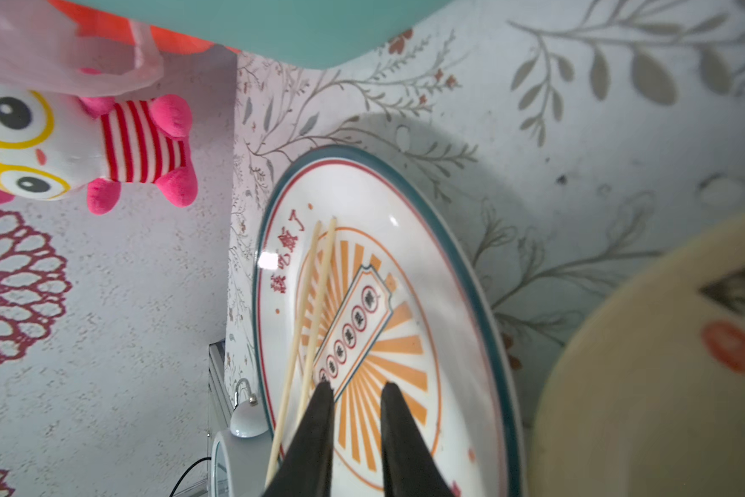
* **gripper move to the plate near (407,327) (L/R, U/D, F/B):** 2.1 cm to the right, 0.1 cm up and 3.2 cm forward
* **left/right shift for the chopstick near (324,268):** 2.1 cm to the left
* **gripper-frame in-plane fingertip move to the mint-green bin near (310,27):** 2.1 cm to the left and 10.8 cm up
* **fingertip advance needed to reach the mint-green bin:** 8.0 cm
